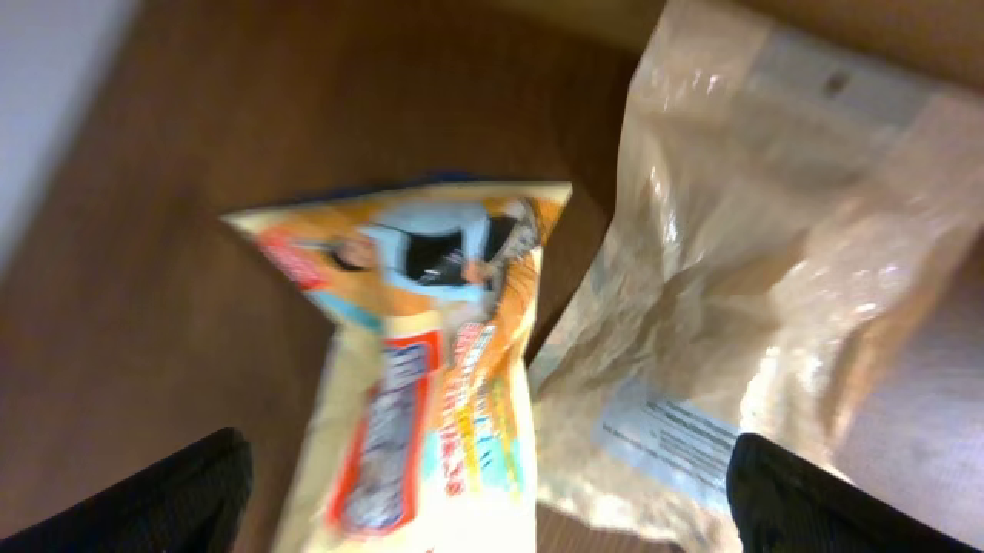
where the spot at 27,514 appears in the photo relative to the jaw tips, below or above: below
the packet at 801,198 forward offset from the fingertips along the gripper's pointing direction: 11.6 centimetres
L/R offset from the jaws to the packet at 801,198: 12.1 centimetres to the right
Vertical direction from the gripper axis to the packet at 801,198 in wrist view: up
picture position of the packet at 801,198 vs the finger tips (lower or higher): higher
